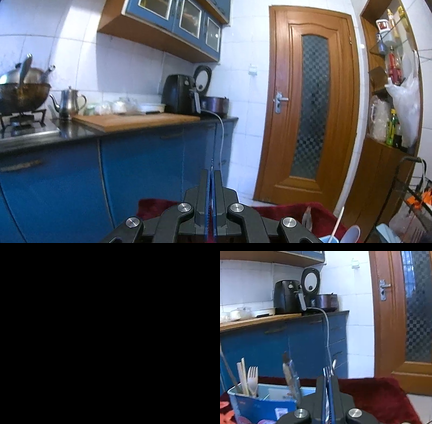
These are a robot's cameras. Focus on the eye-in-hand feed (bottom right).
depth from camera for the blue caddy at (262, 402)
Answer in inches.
Around 9.4 inches.
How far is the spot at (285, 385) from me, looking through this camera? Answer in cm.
Around 53.9 centimetres.
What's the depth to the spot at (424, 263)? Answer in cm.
Around 110.6 centimetres.
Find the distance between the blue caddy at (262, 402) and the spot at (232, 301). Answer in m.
Around 1.186 metres.
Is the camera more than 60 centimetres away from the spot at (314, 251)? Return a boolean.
True
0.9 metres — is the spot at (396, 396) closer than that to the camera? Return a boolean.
True
